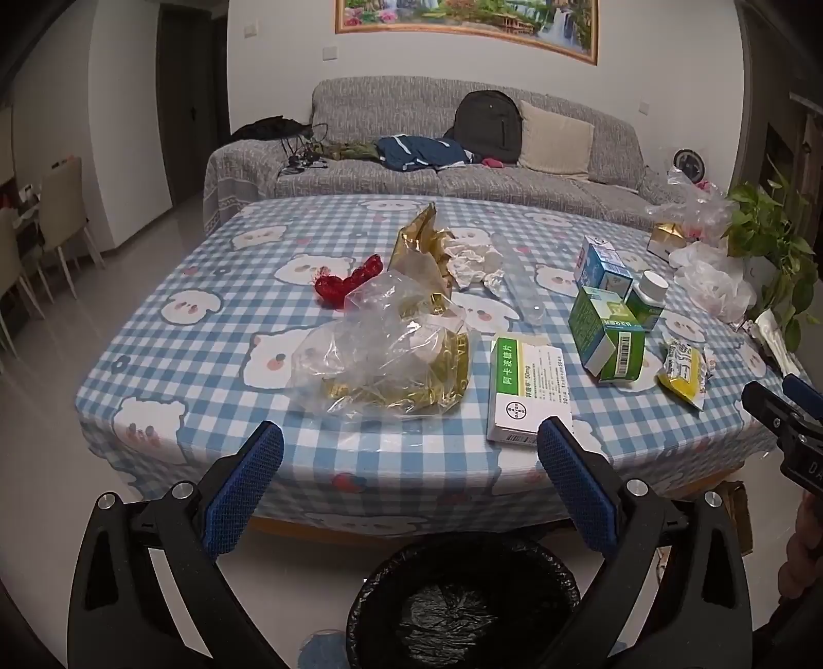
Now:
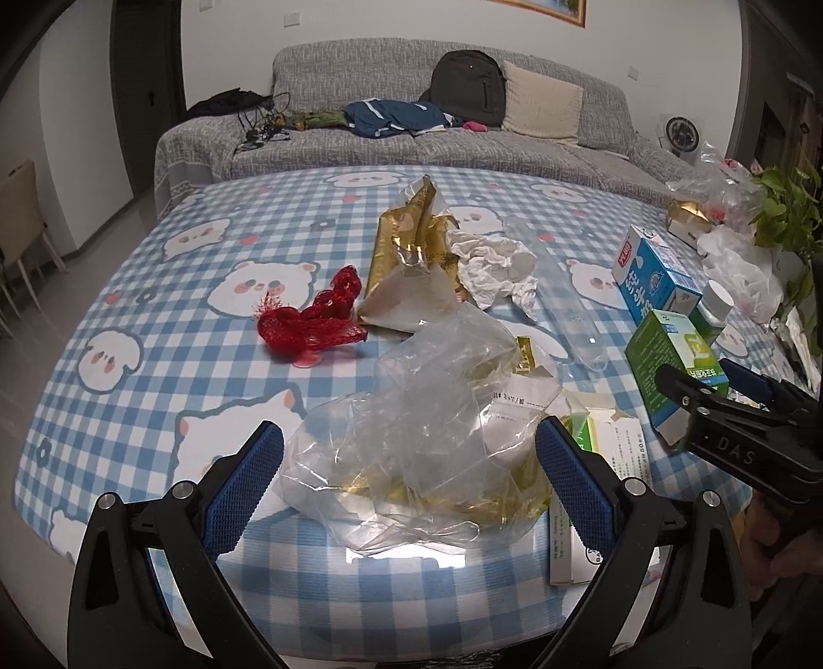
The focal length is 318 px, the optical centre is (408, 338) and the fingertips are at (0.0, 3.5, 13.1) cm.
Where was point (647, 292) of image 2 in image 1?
[591, 281]
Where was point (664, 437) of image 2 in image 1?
[591, 372]
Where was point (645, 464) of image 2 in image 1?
[562, 374]
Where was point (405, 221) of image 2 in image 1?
[410, 227]
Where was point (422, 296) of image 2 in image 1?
[417, 271]
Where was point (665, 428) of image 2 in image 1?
[591, 364]
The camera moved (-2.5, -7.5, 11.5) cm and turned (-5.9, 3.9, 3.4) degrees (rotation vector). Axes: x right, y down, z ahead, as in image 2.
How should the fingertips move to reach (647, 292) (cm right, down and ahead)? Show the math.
Match in image 1: (591, 281)
Lens distortion: too large to triangulate
Depth ~ 22.9 cm
Right of the camera ~ 22.0 cm
Down from the camera ~ -4.2 cm
From the fingertips = (right, down, depth) - fingertips = (22.0, -4.2, 22.9) - (0.0, 3.5, 13.1) = (22.0, -7.7, 9.8) cm
Would closing now pinch that exact spot? no
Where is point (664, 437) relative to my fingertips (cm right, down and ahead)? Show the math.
Match in image 1: (591, 372)
Lens distortion: too large to triangulate
Depth ~ 15.8 cm
Right of the camera ~ 17.8 cm
Down from the camera ~ 6.9 cm
From the fingertips = (right, down, depth) - fingertips = (17.8, 6.9, 15.8) - (0.0, 3.5, 13.1) = (17.8, 3.4, 2.7) cm
Would closing now pinch that exact spot? no
